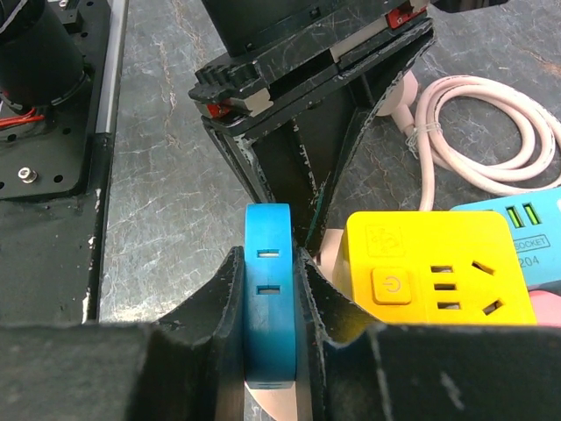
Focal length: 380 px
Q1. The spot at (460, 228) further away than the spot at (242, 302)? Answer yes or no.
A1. yes

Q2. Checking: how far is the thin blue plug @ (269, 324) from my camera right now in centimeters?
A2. 11.2 centimeters or so.

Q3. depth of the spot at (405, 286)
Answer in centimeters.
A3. I'd say 12.6 centimeters.

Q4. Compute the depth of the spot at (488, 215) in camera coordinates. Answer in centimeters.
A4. Around 13.8 centimeters.

